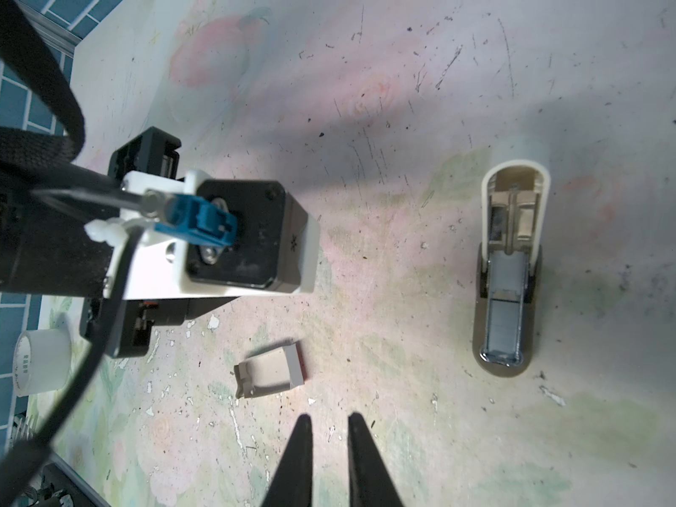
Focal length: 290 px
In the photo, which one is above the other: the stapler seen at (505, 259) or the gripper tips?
The stapler seen at (505, 259)

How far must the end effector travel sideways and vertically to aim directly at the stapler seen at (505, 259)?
Right 9 centimeters; up 3 centimeters

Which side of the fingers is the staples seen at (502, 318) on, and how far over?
Right 9 centimeters

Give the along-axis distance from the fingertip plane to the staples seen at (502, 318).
About 6 centimeters

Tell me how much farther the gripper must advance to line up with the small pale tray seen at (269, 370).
About 12 centimeters

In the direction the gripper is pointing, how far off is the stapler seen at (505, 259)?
About 7 centimeters

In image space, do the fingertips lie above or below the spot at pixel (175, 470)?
Above

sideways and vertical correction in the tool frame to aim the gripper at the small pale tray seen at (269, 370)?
Left 4 centimeters; down 10 centimeters

